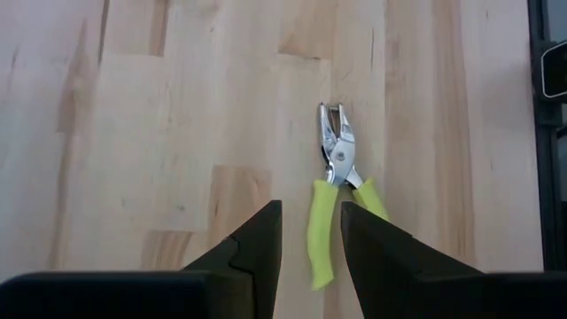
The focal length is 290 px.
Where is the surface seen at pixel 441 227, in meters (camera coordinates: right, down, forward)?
(0.125, 0.052, 0.229)

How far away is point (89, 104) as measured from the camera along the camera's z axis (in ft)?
0.671

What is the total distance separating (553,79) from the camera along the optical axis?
23.7 centimetres

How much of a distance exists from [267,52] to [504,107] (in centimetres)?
21.1

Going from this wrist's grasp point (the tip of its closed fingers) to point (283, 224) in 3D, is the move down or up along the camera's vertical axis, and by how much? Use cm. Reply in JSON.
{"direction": "down", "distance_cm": 2.7}

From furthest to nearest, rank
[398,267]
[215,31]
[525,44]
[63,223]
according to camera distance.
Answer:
[525,44] → [215,31] → [63,223] → [398,267]

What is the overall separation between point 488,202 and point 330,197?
0.140m

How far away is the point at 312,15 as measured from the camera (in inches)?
9.28

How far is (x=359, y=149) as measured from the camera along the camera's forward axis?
0.228 m

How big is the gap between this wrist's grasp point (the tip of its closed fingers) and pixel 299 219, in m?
0.108

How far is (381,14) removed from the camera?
0.802ft

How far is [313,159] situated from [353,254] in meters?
0.134

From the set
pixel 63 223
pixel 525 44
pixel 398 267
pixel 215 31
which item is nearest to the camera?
pixel 398 267

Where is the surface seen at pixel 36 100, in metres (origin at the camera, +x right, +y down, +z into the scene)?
(-0.176, -0.043, 0.200)

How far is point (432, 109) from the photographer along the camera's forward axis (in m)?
0.240

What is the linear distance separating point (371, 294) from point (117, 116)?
0.206 metres

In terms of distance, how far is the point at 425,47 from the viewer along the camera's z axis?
9.70 inches

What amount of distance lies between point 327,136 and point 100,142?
0.165m

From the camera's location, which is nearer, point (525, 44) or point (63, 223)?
point (63, 223)

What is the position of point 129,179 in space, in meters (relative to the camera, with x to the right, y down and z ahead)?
(-0.111, 0.012, 0.202)

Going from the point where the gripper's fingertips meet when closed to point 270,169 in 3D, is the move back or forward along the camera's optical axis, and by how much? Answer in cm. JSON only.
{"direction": "forward", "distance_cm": 10.7}

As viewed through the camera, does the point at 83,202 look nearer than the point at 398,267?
No

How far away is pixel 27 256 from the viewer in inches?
7.41

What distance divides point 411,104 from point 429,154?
0.044 meters

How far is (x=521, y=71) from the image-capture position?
0.842 ft

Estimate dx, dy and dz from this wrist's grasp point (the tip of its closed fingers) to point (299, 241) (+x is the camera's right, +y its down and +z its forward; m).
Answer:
(0.000, 0.040, 0.103)
